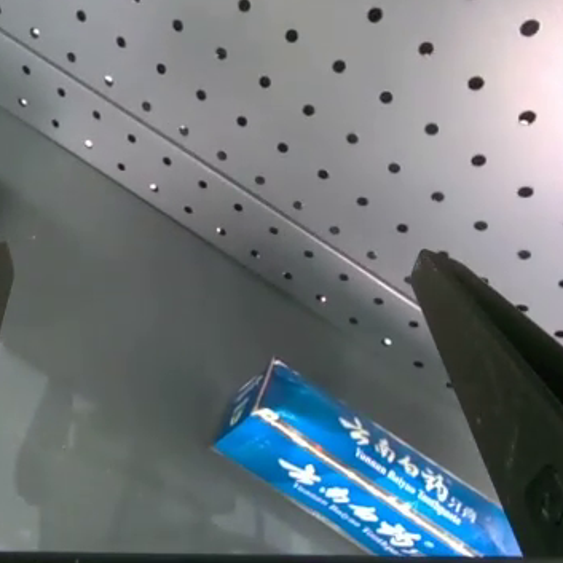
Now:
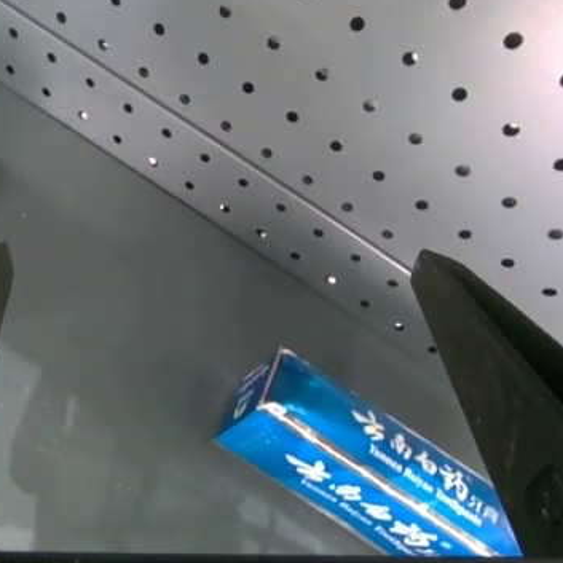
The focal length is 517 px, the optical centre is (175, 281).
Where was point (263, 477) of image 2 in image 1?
[259, 482]
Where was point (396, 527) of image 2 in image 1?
[382, 528]
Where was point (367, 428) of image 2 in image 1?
[353, 433]
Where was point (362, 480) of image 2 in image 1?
[350, 483]
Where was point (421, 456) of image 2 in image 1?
[404, 460]
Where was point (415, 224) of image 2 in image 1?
[396, 245]
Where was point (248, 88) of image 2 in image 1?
[241, 122]
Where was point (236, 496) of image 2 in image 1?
[230, 500]
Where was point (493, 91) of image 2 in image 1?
[461, 128]
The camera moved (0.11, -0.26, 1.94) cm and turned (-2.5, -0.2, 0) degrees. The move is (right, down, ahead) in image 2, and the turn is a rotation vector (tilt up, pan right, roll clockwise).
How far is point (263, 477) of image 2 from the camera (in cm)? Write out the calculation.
Match in image 1: (259, 482)
Lens distortion: small
Without the rotation = (259, 482) rotated by (2.5, 0.2, 0) degrees = (260, 457)
Parallax in y = 457 - 477 = -20 px
Pixels from centre = 457 - 281 = 176 px
Depth = (focal length × move down - pixels from centre × move ahead) / parallax = (517 × (-0.26) - 176 × 1.94) / (-20) = (-134.42 - 341.44) / (-20) = -475.86 / (-20) = 23.8 cm
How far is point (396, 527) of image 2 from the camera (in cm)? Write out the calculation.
Match in image 1: (382, 528)
Lens distortion: small
Without the rotation = (382, 528) rotated by (2.5, 0.2, 0) degrees = (380, 501)
Parallax in y = 501 - 527 = -26 px
Pixels from centre = 501 - 281 = 220 px
Depth = (focal length × move down - pixels from centre × move ahead) / parallax = (517 × (-0.26) - 220 × 1.94) / (-26) = (-134.42 - 426.8) / (-26) = -561.22 / (-26) = 21.6 cm
